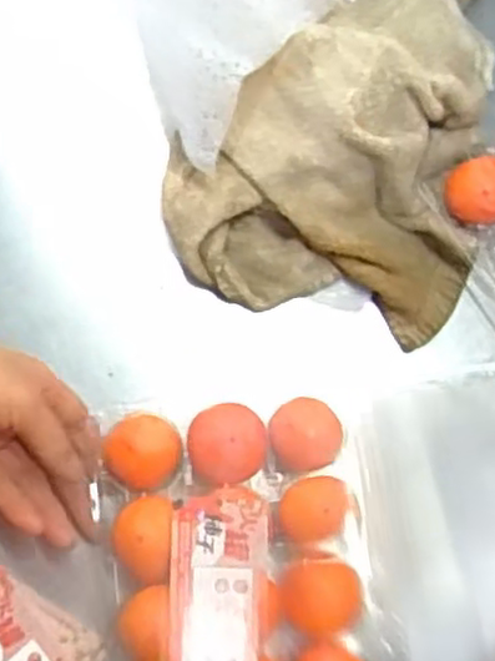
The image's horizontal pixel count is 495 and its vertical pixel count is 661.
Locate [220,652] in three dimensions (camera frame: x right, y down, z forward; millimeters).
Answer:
(-16, 173, 473)

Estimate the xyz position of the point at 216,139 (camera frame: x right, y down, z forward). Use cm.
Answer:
(-1.9, -11.4, 50.1)

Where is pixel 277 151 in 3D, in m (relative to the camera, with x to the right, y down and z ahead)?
(0.018, -0.109, 0.513)

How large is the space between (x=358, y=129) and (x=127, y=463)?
232 millimetres

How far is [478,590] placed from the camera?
1.748 feet

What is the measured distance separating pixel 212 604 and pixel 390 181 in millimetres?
262

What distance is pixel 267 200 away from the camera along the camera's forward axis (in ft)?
1.702

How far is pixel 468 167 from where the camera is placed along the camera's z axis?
1.725 ft

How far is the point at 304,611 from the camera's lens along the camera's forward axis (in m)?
0.508

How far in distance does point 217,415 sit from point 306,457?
0.054 metres

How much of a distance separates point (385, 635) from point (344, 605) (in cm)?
2.7

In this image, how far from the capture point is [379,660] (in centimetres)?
49.1

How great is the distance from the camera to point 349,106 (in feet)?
1.640

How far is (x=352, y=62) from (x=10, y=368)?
26.2 centimetres

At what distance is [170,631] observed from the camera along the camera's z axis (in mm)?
469

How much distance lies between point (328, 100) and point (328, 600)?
290 mm

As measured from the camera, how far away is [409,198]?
1.720 ft

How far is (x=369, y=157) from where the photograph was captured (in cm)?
50.6
